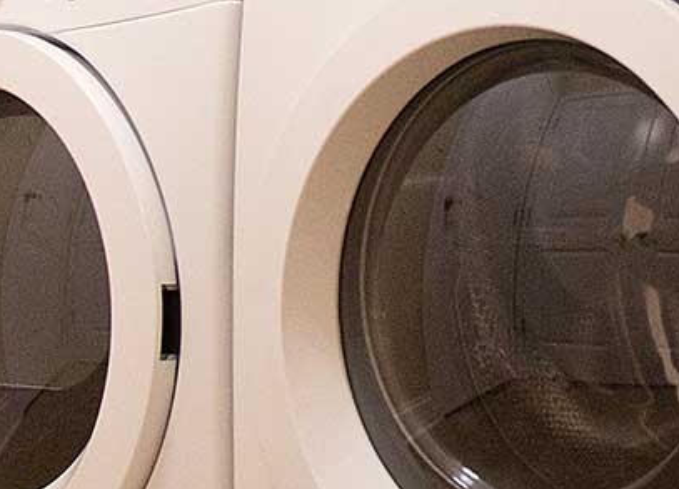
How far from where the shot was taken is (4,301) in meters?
1.64

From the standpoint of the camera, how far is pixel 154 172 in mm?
1500

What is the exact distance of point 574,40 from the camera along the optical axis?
1195mm

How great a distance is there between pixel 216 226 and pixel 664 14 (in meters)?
0.47

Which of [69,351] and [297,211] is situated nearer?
[297,211]

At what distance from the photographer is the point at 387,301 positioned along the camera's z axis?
1347 mm

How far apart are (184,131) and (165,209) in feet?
0.23

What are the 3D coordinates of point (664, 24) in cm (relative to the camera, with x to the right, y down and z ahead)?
(21, -15, 113)

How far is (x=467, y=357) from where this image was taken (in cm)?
130

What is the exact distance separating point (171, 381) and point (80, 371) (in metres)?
0.14

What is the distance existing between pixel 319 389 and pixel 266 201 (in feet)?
0.51

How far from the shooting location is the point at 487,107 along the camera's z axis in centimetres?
128

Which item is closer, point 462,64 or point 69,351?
point 462,64

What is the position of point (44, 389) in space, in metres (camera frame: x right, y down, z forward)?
(-0.27, 0.13, 1.61)

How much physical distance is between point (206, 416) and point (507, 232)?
1.07ft

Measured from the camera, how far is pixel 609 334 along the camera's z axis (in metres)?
1.21

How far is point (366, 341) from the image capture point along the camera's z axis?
4.45 feet

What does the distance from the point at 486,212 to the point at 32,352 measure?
20.8 inches

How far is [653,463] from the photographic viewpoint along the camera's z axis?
1191 mm

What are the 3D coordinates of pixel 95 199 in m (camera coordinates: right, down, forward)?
(-0.21, -0.04, 1.50)
